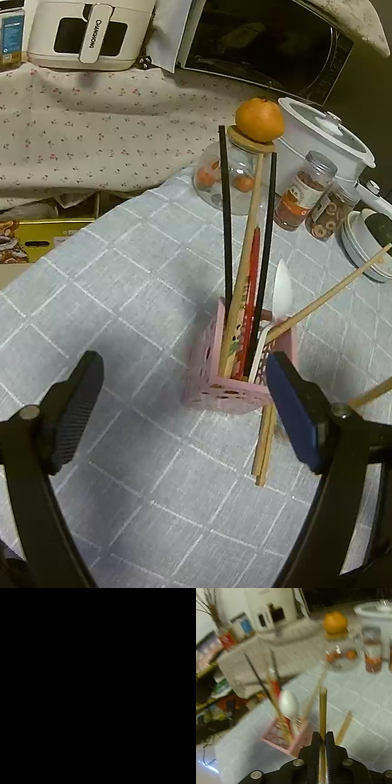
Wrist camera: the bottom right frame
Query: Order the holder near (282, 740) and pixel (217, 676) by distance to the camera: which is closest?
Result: the holder near (282, 740)
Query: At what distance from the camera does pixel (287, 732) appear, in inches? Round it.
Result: ~11 in
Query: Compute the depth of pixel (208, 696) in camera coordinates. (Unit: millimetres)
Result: ~905 mm
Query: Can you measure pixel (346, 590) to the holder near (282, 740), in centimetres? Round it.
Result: ~62 cm
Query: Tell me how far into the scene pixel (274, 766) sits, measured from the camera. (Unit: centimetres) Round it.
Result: ~30 cm
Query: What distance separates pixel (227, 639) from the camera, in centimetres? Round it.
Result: ~67 cm
